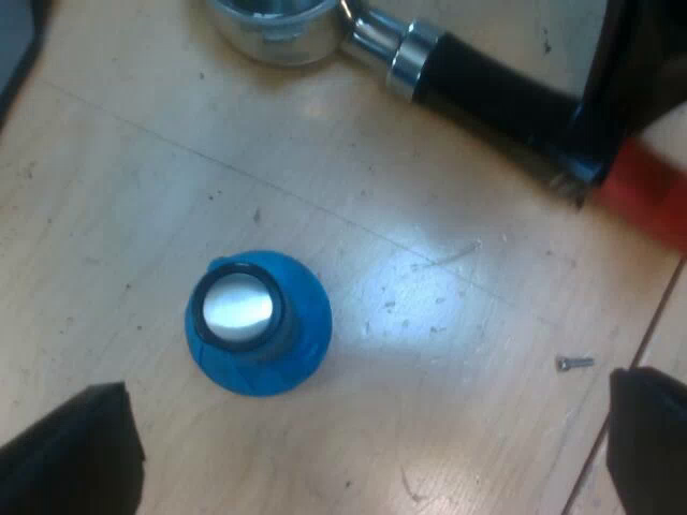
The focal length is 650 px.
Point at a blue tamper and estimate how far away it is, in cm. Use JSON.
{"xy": [259, 311], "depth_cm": 16.9}
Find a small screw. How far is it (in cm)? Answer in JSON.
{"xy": [564, 364], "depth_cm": 23.8}
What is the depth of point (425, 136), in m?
0.245
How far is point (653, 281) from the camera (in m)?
0.244
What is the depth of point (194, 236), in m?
0.237
